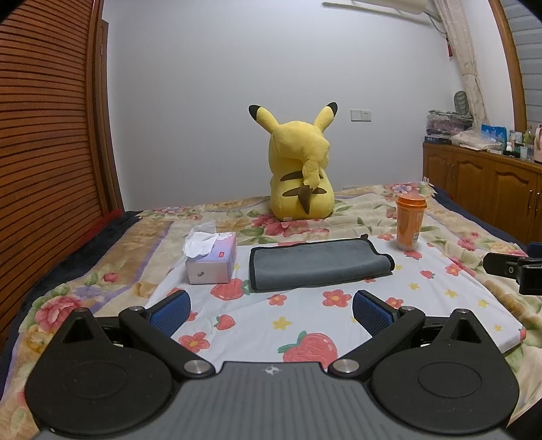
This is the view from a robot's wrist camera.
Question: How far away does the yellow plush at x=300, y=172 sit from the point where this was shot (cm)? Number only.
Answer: 86.4

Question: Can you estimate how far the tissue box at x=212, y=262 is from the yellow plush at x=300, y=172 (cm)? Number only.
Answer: 50.2

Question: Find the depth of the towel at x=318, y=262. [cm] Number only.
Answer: 55.2

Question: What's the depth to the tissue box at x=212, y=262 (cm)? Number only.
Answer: 50.4

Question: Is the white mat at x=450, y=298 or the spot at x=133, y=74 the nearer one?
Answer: white mat at x=450, y=298

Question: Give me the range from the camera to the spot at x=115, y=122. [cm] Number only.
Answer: 160.2

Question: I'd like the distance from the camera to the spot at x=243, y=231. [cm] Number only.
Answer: 85.2

